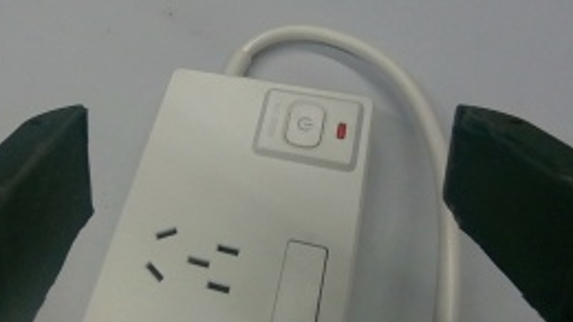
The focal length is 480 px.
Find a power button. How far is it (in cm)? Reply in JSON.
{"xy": [303, 129], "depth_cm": 18.0}
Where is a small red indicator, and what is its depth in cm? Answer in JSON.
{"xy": [342, 131], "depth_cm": 17.8}
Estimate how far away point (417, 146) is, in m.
0.20
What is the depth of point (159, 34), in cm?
24.7
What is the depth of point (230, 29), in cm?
24.1
